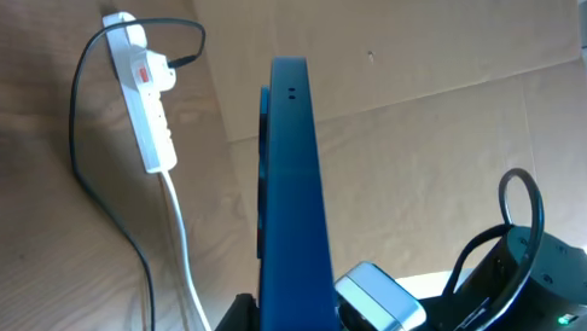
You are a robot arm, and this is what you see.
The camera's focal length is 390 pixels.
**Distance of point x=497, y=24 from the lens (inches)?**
Approximately 31.8 in.

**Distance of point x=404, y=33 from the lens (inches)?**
Approximately 33.0 in.

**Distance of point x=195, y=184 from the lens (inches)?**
Approximately 26.8 in.

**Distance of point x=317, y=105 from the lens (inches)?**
Approximately 35.1 in.

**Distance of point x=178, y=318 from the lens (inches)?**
Approximately 20.3 in.

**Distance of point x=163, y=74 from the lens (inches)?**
Approximately 19.6 in.

